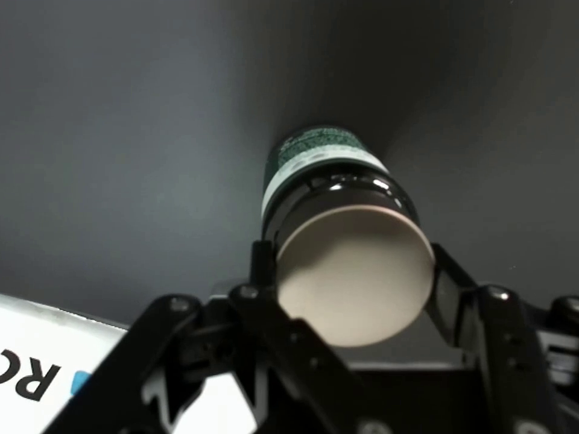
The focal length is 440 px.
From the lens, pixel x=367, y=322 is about 162 mm away.
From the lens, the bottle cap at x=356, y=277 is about 156 mm away.
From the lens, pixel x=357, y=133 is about 252 mm away.
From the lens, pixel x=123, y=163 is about 253 mm away.
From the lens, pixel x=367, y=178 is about 171 mm away.
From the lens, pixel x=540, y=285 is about 300 mm away.
